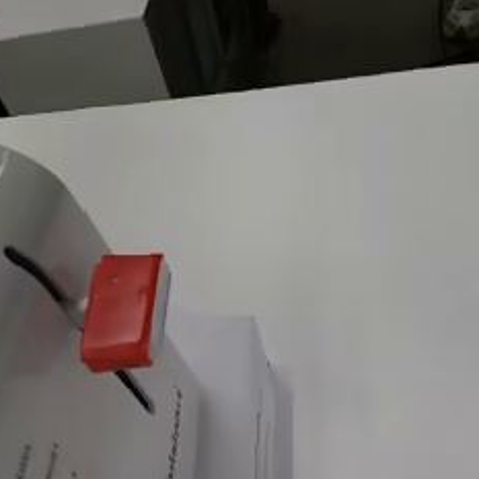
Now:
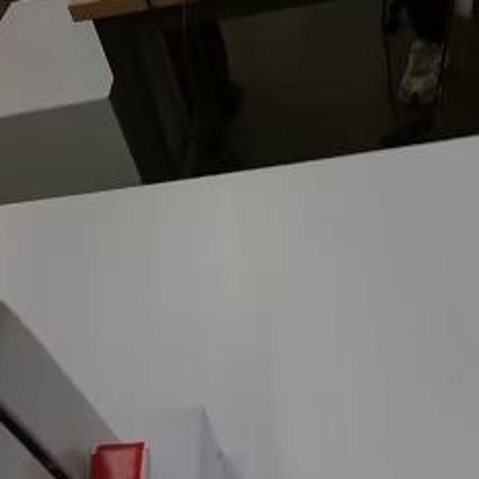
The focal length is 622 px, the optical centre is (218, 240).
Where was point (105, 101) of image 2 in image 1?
[139, 20]
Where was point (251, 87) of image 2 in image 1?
[289, 15]
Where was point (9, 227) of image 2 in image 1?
[44, 137]
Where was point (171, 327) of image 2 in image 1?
[210, 243]
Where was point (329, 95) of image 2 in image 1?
[371, 26]
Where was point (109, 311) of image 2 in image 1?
[147, 225]
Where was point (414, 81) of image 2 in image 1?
[461, 15]
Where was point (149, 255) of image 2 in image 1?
[188, 171]
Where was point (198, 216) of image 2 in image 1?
[240, 133]
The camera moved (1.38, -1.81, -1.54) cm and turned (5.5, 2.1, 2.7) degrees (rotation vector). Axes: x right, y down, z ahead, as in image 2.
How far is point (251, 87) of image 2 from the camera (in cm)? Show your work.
Same point in image 1: (289, 15)
Lens distortion: small
With the camera's turn undone = (289, 15) rotated by (-5.5, -2.1, -2.7) degrees = (255, 79)
Parallax in y = 79 - 87 = -8 px, too small to triangulate
Depth by eye ≈ 208.7 cm
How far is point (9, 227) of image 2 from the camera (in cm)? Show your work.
Same point in image 1: (44, 137)
Lens distortion: small
With the camera's turn undone = (44, 137) rotated by (-5.5, -2.1, -2.7) degrees = (18, 206)
Parallax in y = 206 - 227 = -21 px
Pixels from centre = 206 - 240 = -34 px
Depth = (focal length * move down - pixels from centre * move ahead) / parallax = (622 * (-1.81) - (-34) * (-1.54)) / (-21) = (-1125.82 - 52.36) / (-21) = -1178.18 / (-21) = 56.1 cm
